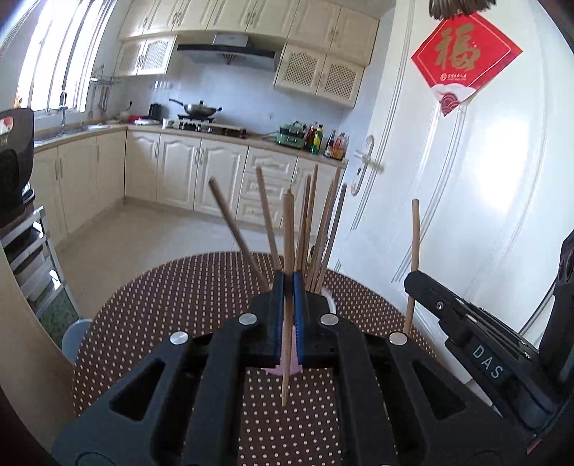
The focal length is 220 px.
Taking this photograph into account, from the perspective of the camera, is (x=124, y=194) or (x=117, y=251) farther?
(x=124, y=194)

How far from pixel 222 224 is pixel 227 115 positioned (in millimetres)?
952

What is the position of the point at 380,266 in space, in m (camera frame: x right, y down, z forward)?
(0.255, 0.125, 0.578)

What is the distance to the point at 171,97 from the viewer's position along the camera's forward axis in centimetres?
160.2

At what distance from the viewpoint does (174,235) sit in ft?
4.603

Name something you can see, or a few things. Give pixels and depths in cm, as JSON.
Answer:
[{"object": "upright chopstick", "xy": [288, 229], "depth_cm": 13.9}, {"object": "dotted desk", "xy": [161, 308], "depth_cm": 24.7}]

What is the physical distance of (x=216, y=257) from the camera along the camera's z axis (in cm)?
38.5

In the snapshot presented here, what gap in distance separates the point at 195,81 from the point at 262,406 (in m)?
2.174

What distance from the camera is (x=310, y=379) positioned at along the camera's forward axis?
0.215 meters

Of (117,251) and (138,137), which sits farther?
(138,137)

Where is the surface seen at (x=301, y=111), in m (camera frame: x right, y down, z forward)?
(0.102, -0.963, 1.774)

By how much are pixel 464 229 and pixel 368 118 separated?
1214 millimetres

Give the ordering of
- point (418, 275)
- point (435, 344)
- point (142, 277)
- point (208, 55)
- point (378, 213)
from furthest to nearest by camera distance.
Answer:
point (208, 55) > point (378, 213) > point (435, 344) > point (142, 277) > point (418, 275)

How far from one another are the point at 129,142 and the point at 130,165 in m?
0.190

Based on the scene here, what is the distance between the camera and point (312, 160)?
60.60 inches

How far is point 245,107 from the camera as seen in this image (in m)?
1.728

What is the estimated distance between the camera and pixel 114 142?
120.4 cm

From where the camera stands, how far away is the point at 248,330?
7.3cm
